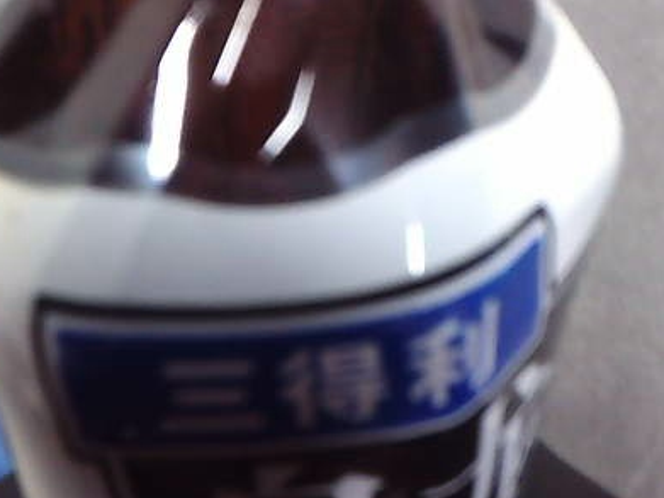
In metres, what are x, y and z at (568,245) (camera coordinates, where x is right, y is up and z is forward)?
(0.065, 0.001, 0.218)

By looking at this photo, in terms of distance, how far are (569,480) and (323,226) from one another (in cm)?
5.7

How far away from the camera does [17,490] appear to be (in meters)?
0.082

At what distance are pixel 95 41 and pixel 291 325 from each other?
2.2 centimetres

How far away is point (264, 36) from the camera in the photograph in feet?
0.150

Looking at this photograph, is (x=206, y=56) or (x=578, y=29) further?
(x=578, y=29)

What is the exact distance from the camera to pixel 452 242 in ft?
0.206

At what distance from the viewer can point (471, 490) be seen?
7.7cm

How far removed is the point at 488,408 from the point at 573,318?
0.963 ft

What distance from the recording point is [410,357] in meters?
0.047

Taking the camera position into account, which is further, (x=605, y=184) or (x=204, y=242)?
(x=605, y=184)

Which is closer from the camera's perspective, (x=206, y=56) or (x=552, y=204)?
(x=206, y=56)

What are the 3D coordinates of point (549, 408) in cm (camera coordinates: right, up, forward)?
(8.6, -6.3, 31.6)

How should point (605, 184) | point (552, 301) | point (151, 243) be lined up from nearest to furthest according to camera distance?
point (151, 243)
point (552, 301)
point (605, 184)

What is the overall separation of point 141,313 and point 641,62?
0.496 meters

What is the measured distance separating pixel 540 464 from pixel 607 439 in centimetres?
23.9

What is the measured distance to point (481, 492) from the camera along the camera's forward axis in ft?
0.266

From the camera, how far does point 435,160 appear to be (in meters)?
0.065

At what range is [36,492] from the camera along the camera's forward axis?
0.069 metres

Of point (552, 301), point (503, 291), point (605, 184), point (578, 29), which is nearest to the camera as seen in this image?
point (503, 291)

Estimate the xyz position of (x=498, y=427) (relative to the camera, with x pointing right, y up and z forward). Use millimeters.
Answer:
(17, -19, 83)

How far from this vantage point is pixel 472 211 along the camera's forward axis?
0.088m

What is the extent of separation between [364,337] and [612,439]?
11.47 inches
